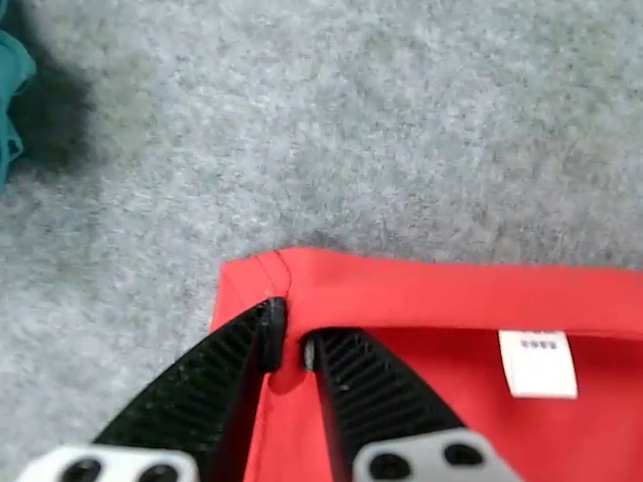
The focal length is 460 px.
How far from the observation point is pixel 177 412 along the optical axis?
0.086 meters

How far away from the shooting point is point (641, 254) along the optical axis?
16.2 centimetres

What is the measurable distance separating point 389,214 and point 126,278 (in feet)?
0.307

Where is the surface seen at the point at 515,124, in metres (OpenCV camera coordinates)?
(0.067, -0.040, 0.162)

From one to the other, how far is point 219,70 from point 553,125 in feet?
0.382

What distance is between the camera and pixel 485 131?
161mm

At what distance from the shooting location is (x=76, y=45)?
0.524 ft

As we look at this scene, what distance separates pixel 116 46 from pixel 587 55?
163 millimetres

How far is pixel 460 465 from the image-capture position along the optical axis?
0.250 feet

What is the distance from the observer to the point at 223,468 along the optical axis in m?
0.081

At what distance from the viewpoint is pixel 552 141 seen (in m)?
0.162

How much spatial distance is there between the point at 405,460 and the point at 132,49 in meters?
0.154

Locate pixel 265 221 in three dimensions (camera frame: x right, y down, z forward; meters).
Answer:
(-0.019, -0.007, 0.160)

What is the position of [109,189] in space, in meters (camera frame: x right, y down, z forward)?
(-0.073, -0.018, 0.159)

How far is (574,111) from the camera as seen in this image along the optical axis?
0.531 feet

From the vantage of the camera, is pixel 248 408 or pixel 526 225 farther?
pixel 526 225

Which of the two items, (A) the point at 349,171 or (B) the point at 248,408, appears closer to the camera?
(B) the point at 248,408

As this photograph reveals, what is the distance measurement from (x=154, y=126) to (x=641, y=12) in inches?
6.83

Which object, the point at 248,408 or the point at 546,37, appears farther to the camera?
the point at 546,37

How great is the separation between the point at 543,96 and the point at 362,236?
0.078 metres

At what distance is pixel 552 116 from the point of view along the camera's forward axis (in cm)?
16.2
